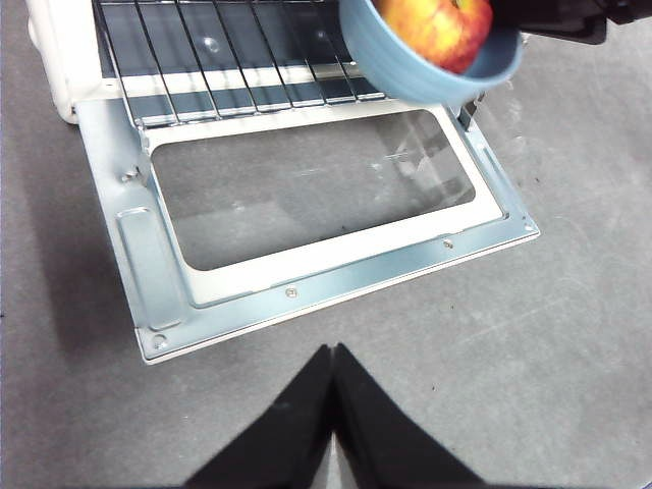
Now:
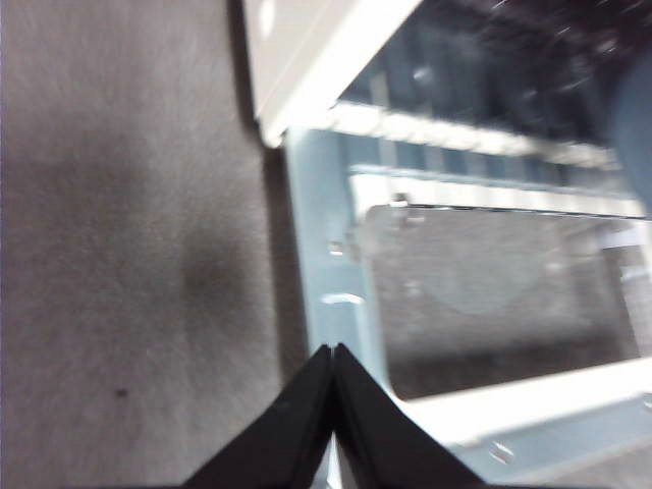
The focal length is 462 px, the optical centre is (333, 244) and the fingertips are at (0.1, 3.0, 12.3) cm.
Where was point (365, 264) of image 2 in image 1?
[150, 184]
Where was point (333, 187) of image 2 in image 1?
[122, 138]
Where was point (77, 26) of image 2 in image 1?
out of view
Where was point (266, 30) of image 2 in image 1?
[38, 42]
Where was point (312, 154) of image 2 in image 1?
[99, 118]
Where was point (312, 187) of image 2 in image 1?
[102, 141]
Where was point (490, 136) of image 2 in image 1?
[269, 73]
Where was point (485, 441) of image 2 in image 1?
[276, 286]
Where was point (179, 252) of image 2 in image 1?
[28, 218]
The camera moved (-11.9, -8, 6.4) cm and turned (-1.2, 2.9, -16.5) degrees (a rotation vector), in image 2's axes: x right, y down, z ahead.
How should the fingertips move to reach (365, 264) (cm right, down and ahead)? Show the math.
Match in image 1: (150, 184)
Lens distortion: small
With the camera's turn undone = (150, 184) rotated by (1.2, -2.9, 16.5) degrees = (149, 119)
Parallax in x = 149 - 365 = -216 px
Pixels from centre = 149 - 333 = -184 px
Depth = (focal length * move right - pixels from centre * move ahead) / parallax = (462 * (-11.9) - (-184) * 6.4) / (-216) = (-5497.8 - (-1177.6)) / (-216) = -4320.2 / (-216) = 20.0 cm
Right of the camera = (x - centre x) * depth / focal length = (365 - 333) * 20.0 / 462 = 1.4 cm
Down from the camera = (y - centre y) * depth / focal length = (264 - 244) * 20.0 / 462 = 0.9 cm
Offset = (right, down, depth) - fingertips = (1.4, 0.9, 20.0) - (0.1, 3.0, 12.3) = (1.3, -2.1, 7.7) cm
Between the fingers? no
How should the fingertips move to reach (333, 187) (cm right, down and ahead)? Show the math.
Match in image 1: (122, 138)
Lens distortion: small
With the camera's turn undone = (122, 138) rotated by (1.2, -2.9, 16.5) degrees = (134, 65)
Parallax in x = 134 - 333 = -199 px
Pixels from centre = 134 - 333 = -199 px
Depth = (focal length * move right - pixels from centre * move ahead) / parallax = (462 * (-11.9) - (-199) * 6.4) / (-199) = (-5497.8 - (-1273.6)) / (-199) = -4224.2 / (-199) = 21.2 cm
Right of the camera = (x - centre x) * depth / focal length = (333 - 333) * 21.2 / 462 = 0.0 cm
Down from the camera = (y - centre y) * depth / focal length = (187 - 244) * 21.2 / 462 = -2.6 cm
Offset = (right, down, depth) - fingertips = (0.0, -2.6, 21.2) - (0.1, 3.0, 12.3) = (-0.1, -5.6, 8.9) cm
Between the fingers? no
